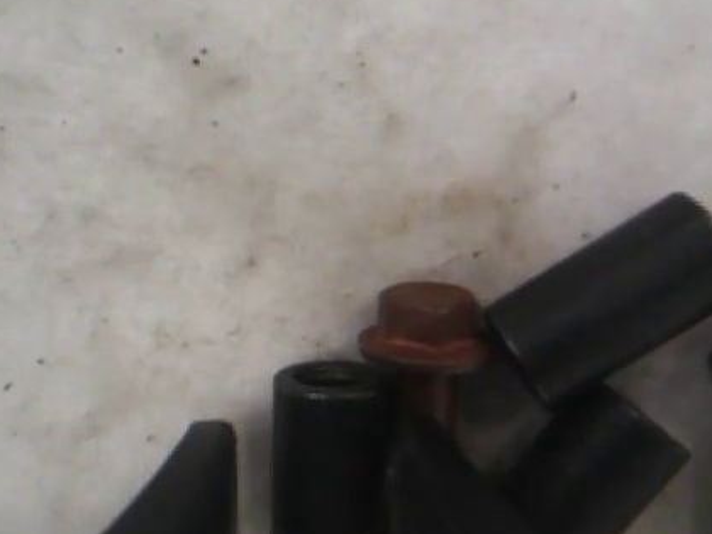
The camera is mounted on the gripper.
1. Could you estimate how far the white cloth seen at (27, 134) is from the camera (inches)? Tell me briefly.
Looks like 4.9 inches.
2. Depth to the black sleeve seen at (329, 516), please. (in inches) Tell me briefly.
4.7 inches.
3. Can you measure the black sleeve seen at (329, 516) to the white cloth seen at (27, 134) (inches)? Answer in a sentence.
That's roughly 2.8 inches.
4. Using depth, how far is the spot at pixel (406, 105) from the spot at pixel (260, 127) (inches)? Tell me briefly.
0.9 inches
